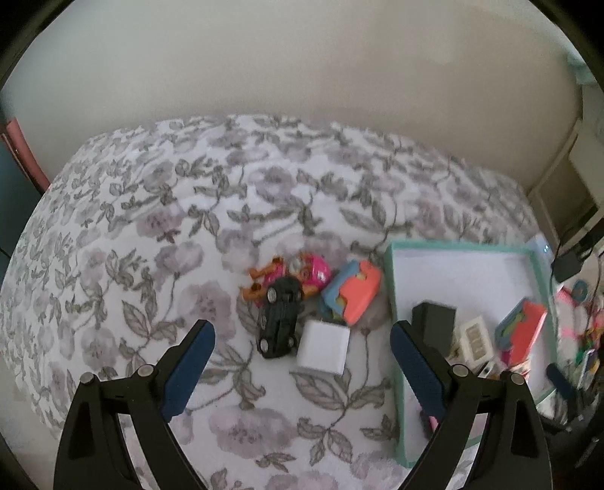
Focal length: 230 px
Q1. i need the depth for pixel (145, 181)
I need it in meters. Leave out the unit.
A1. 0.313

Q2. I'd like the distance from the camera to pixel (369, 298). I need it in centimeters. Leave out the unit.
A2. 20.9

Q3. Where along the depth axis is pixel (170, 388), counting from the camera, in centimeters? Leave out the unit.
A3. 6.2

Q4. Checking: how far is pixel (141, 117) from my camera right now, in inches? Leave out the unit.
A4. 16.6

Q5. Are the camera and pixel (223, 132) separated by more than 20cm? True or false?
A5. true

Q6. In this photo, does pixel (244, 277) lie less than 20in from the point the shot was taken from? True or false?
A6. true

